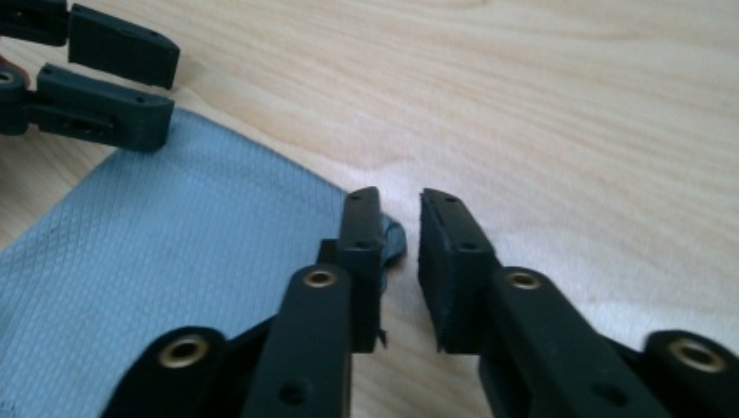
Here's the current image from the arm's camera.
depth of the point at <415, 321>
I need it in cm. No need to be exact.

11 centimeters.

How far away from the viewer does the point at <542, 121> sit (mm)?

140 millimeters.

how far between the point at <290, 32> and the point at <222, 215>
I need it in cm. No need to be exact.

11 centimeters.

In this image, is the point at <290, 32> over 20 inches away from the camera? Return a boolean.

False

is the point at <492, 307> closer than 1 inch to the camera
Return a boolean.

False

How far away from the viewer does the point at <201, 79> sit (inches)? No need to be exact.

7 inches.

